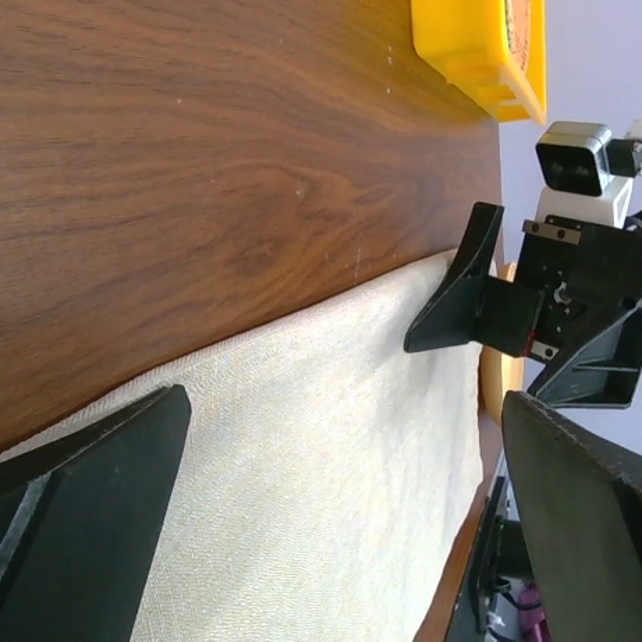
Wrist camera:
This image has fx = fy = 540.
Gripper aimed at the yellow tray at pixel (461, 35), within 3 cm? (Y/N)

N.

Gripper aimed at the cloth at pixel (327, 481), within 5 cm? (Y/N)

N.

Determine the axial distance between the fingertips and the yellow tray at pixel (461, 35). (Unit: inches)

11.1 in.

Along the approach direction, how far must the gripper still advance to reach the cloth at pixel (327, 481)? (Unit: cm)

2.4 cm.

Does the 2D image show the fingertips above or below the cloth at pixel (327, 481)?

Above.

